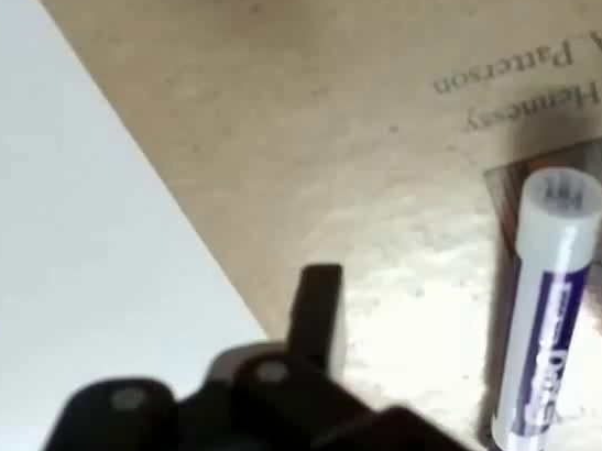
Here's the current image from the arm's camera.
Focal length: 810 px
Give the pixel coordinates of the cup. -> not in the image
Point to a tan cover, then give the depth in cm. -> (x=319, y=29), 15.9 centimeters
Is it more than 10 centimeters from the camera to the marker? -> yes
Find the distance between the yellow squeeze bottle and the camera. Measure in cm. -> no yellow squeeze bottle in view
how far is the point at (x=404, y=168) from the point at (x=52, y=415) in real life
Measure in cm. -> 27.6
